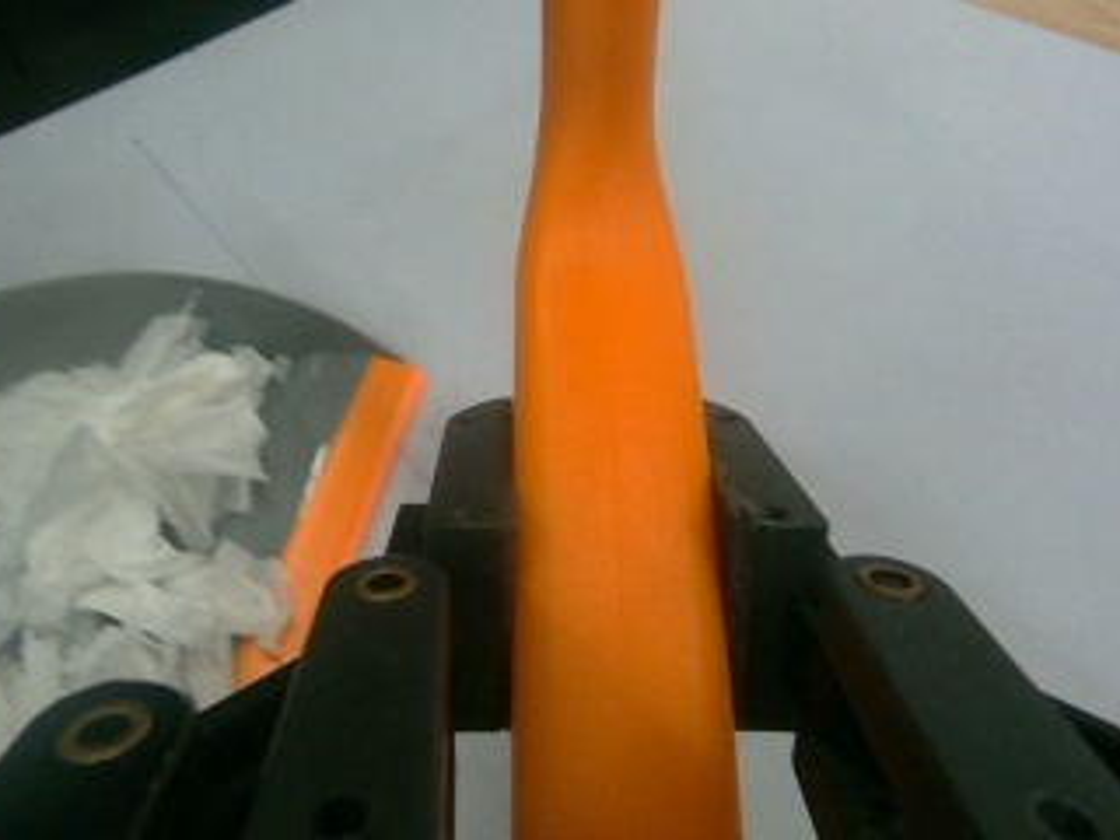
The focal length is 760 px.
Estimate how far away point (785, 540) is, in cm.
7.6
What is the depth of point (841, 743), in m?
0.070
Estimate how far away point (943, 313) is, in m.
0.219
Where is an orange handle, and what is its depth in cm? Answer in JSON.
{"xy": [624, 743], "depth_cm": 7.3}
